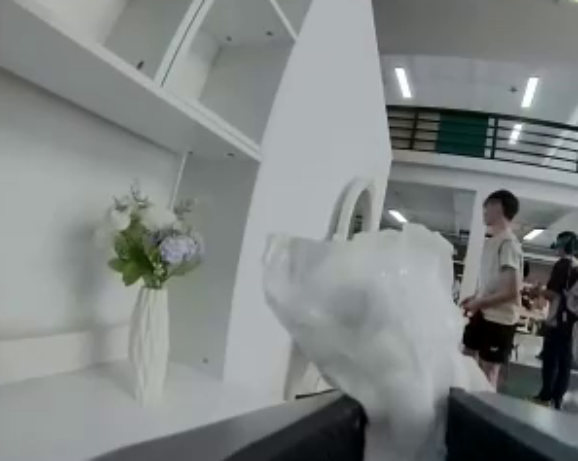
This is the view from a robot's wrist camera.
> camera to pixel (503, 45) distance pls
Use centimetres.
344.9
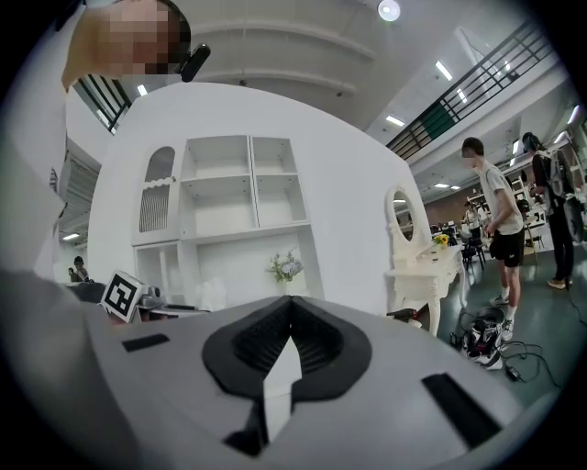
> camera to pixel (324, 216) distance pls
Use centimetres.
105.8
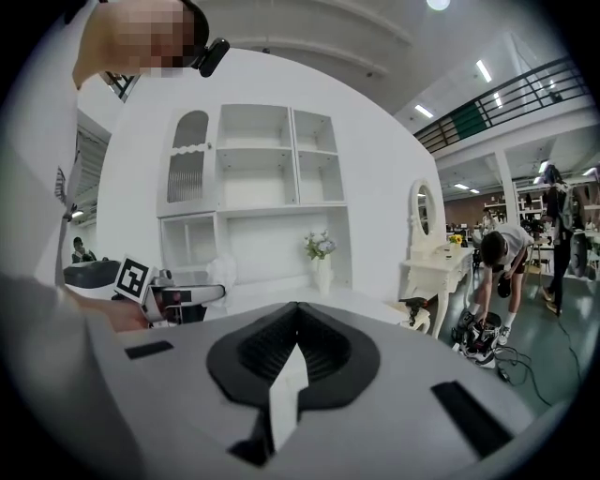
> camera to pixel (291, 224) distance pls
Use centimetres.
95.9
